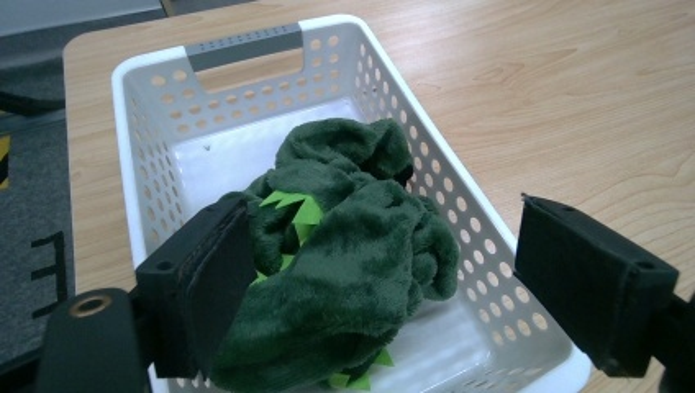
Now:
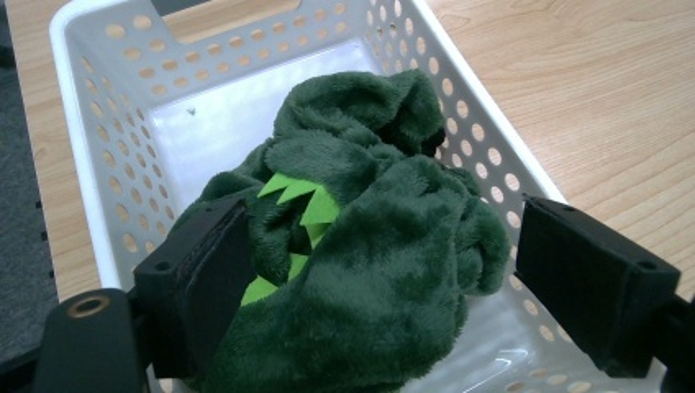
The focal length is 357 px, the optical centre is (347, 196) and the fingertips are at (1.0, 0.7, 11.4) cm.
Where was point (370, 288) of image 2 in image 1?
[342, 267]
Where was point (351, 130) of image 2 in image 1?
[336, 160]
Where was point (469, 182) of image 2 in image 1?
[430, 206]
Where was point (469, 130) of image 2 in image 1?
[430, 165]
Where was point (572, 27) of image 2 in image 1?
[523, 97]
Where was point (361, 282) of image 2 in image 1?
[336, 264]
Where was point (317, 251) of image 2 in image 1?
[303, 246]
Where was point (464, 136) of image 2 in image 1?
[427, 171]
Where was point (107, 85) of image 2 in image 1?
[145, 121]
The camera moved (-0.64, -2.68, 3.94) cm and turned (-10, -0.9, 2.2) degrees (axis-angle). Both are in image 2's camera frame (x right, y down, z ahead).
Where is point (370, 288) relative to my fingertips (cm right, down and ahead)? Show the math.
Match in image 1: (342, 267)
Lens distortion: small
Without the rotation = (342, 267) rotated by (10, 0.9, -2.2) degrees = (349, 204)
Disparity in y = 204 - 288 = -84 px
Pixels from centre = 204 - 196 = 8 px
Depth = (focal length * move down - pixels from centre * move ahead) / disparity = (357 * (-2.68) - 8 * 3.94) / (-84) = (-956.76 - 31.52) / (-84) = -988.28 / (-84) = 11.8 cm
Right of the camera = (x - centre x) * depth / focal length = (370 - 347) * 11.8 / 357 = 0.8 cm
Down from the camera = (y - centre y) * depth / focal length = (288 - 196) * 11.8 / 357 = 3.0 cm
Offset = (right, down, depth) - fingertips = (0.8, 3.0, 11.8) - (1.0, 0.7, 11.4) = (-0.2, 2.3, 0.4) cm
Between the fingers? no
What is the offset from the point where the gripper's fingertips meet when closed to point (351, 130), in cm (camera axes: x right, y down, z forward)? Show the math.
Match in image 1: (336, 160)
Lens distortion: small
Without the rotation = (336, 160) rotated by (10, 0.9, -2.2) degrees = (339, 96)
Disparity in y = 96 - 130 = -34 px
Pixels from centre = 96 - 196 = -100 px
Depth = (focal length * move down - pixels from centre * move ahead) / disparity = (357 * (-2.68) - (-100) * 3.94) / (-34) = (-956.76 - (-394)) / (-34) = -562.76 / (-34) = 16.6 cm
Right of the camera = (x - centre x) * depth / focal length = (351 - 347) * 16.6 / 357 = 0.2 cm
Down from the camera = (y - centre y) * depth / focal length = (130 - 196) * 16.6 / 357 = -3.1 cm
Offset = (right, down, depth) - fingertips = (0.2, -3.1, 16.6) - (1.0, 0.7, 11.4) = (-0.8, -3.8, 5.2) cm
Between the fingers? no
